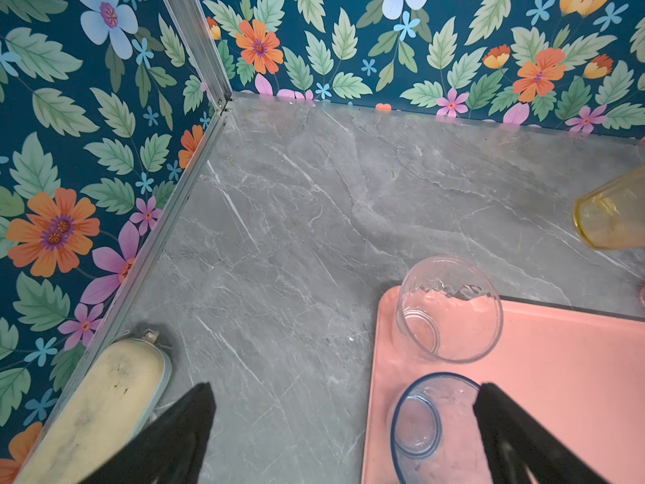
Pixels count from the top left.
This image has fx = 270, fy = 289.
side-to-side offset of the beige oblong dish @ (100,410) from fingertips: 25.3 centimeters to the left.
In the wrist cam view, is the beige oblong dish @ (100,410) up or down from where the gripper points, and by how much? 17.8 centimeters down.
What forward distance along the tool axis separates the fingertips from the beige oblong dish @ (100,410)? Something like 11.2 centimeters.
